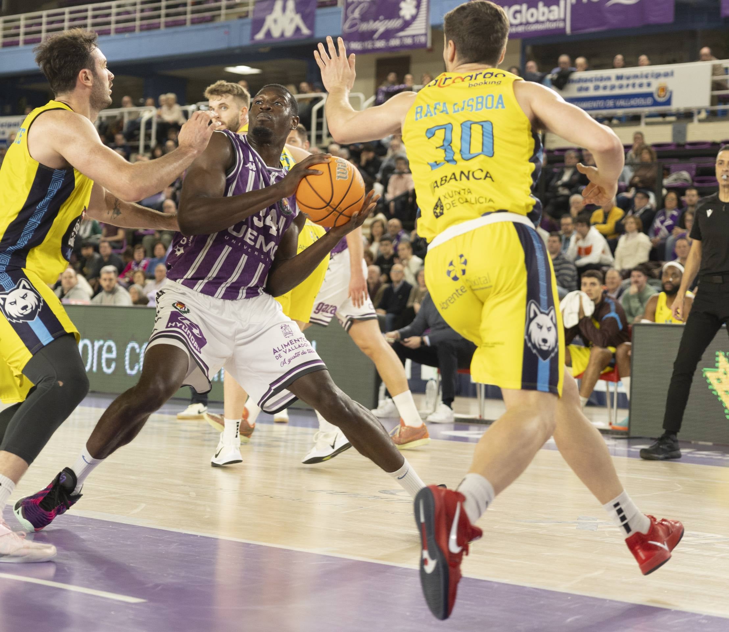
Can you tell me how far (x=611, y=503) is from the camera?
3141mm

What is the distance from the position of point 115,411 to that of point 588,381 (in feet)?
21.0

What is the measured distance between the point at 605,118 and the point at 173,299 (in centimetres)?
1469

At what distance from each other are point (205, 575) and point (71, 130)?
164 centimetres

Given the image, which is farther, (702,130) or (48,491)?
(702,130)

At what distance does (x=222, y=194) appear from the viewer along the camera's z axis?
150 inches

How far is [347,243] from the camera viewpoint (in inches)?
255

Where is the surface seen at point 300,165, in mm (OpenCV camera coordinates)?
(-255, -596, 3582)

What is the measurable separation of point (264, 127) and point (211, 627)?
2.43m

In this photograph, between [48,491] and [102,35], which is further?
[102,35]

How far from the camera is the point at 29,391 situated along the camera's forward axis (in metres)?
3.36

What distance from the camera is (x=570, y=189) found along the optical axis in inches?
576

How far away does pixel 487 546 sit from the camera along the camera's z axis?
367 centimetres

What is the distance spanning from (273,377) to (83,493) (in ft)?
4.64

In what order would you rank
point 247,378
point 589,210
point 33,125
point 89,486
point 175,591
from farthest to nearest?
point 589,210, point 89,486, point 247,378, point 33,125, point 175,591

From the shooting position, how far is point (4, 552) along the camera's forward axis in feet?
10.2

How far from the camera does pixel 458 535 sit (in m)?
2.47

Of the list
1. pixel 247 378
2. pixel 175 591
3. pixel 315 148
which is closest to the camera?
pixel 175 591

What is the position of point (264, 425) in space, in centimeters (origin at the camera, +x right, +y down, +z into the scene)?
(-91, 100, 827)

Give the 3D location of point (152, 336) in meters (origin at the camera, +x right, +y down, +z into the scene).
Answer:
(-0.88, 0.08, 3.75)

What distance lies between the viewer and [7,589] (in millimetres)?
2781

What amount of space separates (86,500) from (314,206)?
187 cm

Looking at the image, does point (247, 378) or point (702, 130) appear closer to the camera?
point (247, 378)
